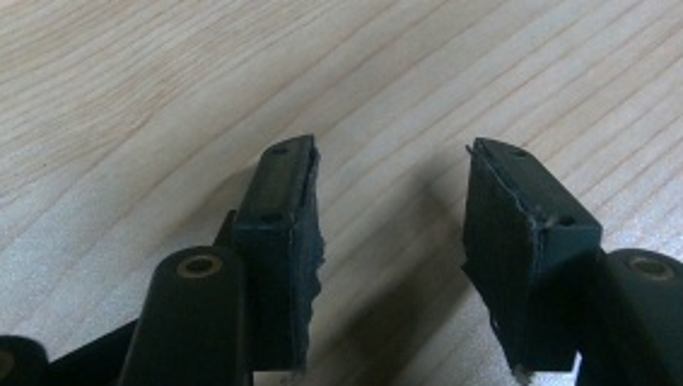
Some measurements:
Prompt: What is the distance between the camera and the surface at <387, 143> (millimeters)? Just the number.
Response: 115

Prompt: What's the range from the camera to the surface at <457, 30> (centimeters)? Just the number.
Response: 12.4

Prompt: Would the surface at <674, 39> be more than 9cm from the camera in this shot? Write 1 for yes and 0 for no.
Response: 1

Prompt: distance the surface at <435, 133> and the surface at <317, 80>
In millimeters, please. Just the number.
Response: 30

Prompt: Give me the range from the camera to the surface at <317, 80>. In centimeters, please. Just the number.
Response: 12.0

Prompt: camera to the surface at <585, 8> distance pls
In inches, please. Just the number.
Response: 5.0

